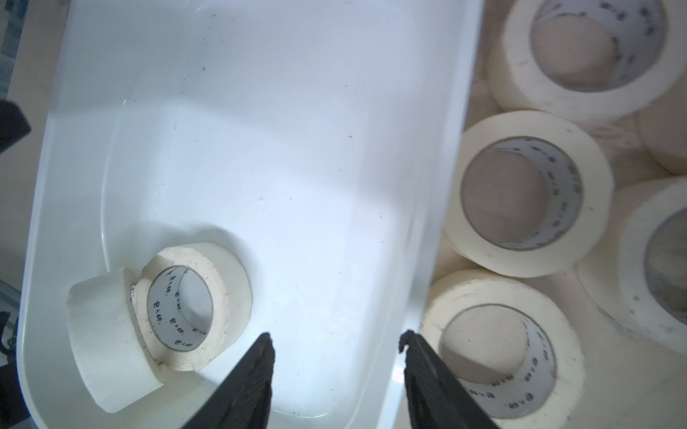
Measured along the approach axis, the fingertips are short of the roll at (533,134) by 12.7 centimetres.
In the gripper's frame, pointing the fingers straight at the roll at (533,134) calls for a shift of 14.6 centimetres to the right and 5.5 centimetres up.
